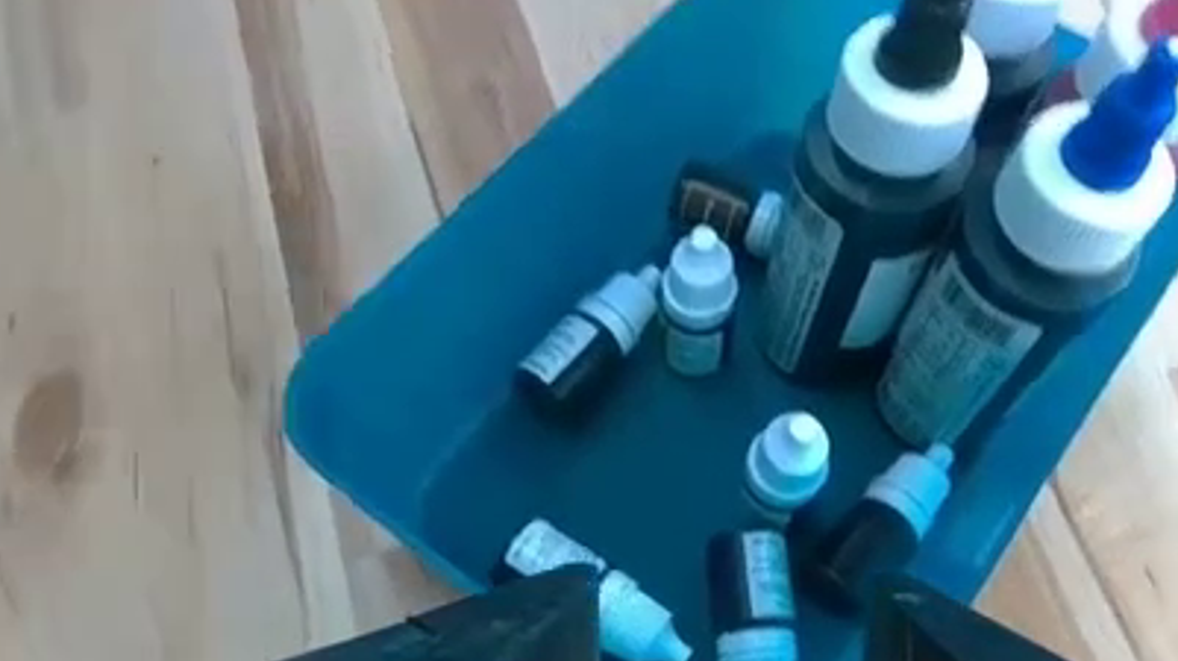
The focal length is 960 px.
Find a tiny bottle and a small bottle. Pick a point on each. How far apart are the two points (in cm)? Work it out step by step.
Tiny bottle: at (747, 556), depth: about 21.4 cm
Small bottle: at (565, 371), depth: about 23.4 cm
Offset across the image: about 6.0 cm
Depth offset = 23.4 - 21.4 = 2.0 cm
Straight-line distance = sqrt(offset across the image^2 + depth offset^2) = sqrt(6.0^2 + 2.0^2) = 6.3 cm
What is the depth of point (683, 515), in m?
0.237
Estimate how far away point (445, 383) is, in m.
0.225
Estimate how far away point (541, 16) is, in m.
0.306
